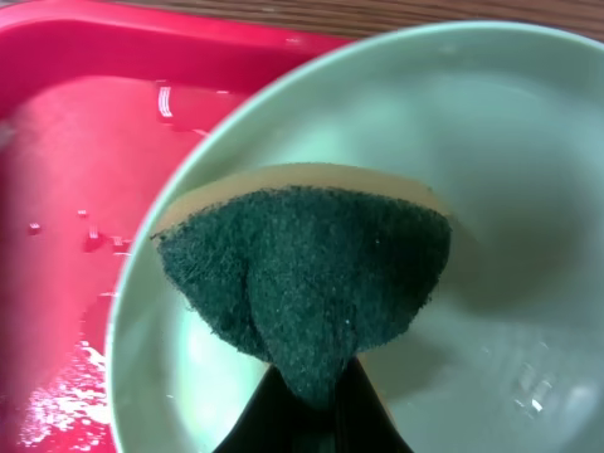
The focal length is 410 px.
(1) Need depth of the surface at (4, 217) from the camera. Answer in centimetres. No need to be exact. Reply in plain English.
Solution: I'd say 12 cm.
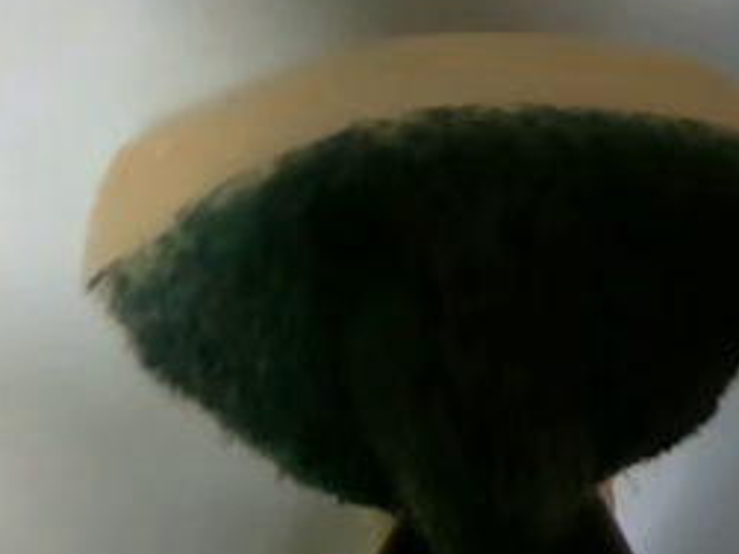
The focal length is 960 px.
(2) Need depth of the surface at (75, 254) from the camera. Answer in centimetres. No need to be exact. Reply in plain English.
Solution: I'd say 11 cm.
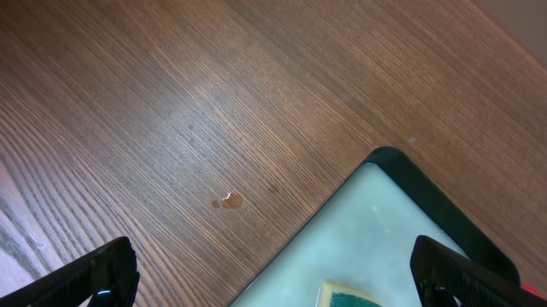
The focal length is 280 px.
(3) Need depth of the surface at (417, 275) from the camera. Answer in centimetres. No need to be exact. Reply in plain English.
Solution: I'd say 9 cm.
